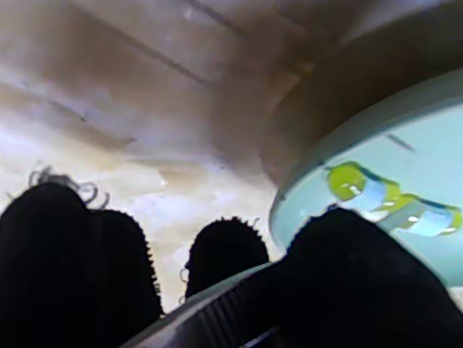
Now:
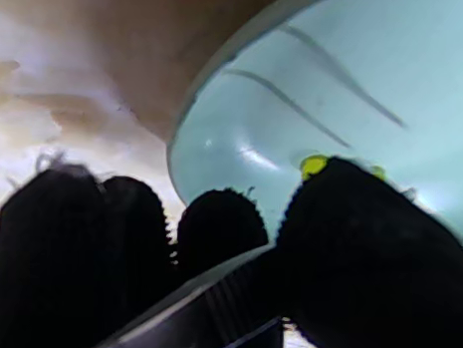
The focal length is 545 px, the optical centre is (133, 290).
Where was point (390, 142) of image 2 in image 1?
out of view
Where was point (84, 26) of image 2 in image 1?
[195, 113]
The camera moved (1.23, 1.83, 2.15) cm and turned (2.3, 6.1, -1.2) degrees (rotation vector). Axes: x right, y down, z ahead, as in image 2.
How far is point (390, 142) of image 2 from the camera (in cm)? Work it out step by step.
Match in image 1: out of view, so can't triangulate
Estimated depth ≈ 13.1 cm
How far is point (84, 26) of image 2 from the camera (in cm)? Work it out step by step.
Match in image 1: (195, 113)
Lens distortion: small
Without the rotation = (195, 113) rotated by (-2.3, -6.1, 1.2) degrees = (140, 139)
Parallax in y = 139 - 26 = 113 px
Pixels from centre = 139 - 290 = -151 px
Depth = (focal length * move down - pixels from centre * move ahead) / parallax = (545 * 1.83 - (-151) * 2.15) / 113 = (997.35 - (-324.65)) / 113 = 1322 / 113 = 11.7 cm
